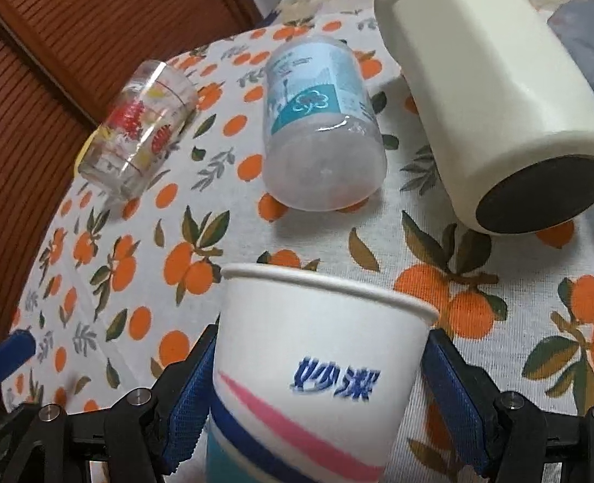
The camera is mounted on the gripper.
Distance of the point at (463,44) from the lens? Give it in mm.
~89mm
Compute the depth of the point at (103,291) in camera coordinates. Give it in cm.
~21.1cm
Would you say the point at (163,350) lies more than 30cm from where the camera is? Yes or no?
No
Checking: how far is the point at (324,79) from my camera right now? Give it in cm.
~13.3cm
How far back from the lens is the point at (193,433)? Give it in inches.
~3.2in
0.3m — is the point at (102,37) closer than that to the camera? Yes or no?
No
